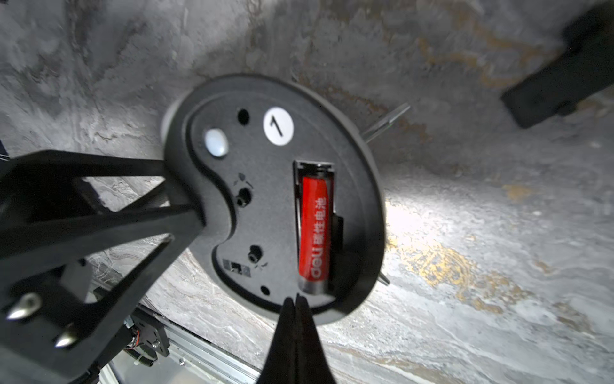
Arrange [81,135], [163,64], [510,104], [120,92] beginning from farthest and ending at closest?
[81,135] > [120,92] > [163,64] > [510,104]

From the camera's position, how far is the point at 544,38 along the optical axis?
0.265 ft

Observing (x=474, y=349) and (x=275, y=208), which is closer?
(x=275, y=208)

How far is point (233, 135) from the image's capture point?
0.095 meters

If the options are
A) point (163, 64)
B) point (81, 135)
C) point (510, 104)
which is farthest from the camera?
point (81, 135)

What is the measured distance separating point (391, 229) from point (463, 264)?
0.041 metres

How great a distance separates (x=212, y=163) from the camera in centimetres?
10.7

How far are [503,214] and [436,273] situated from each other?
0.152ft

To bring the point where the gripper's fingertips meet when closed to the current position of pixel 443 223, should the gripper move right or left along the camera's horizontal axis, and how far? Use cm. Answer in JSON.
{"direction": "right", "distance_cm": 7.9}

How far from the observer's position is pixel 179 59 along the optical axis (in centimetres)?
15.6

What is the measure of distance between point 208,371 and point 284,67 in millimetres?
397

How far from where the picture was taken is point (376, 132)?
0.373 ft

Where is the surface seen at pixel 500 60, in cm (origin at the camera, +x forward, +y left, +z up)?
(8.8, -8.3, 4.8)

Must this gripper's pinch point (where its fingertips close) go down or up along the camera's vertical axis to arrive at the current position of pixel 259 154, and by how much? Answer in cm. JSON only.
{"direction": "up", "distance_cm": 6.4}

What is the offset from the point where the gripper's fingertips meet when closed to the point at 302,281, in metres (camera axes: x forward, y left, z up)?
(0.000, -0.001, 0.012)

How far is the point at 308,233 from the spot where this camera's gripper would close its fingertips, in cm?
3.3

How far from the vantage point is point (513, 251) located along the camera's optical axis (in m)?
0.108

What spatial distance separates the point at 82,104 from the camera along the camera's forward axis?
232mm

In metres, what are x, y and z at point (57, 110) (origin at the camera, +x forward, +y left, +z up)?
(0.261, 0.294, 0.088)

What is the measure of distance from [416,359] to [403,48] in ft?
0.622

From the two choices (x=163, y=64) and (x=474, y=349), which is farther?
(x=163, y=64)

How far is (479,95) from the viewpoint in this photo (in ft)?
0.308

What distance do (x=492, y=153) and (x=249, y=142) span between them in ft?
0.363

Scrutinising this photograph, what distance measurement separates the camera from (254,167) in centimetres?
9.6

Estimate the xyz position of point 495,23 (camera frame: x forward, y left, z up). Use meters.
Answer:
(0.085, -0.079, 0.061)

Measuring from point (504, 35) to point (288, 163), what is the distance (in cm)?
9.8

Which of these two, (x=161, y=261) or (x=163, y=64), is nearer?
(x=161, y=261)
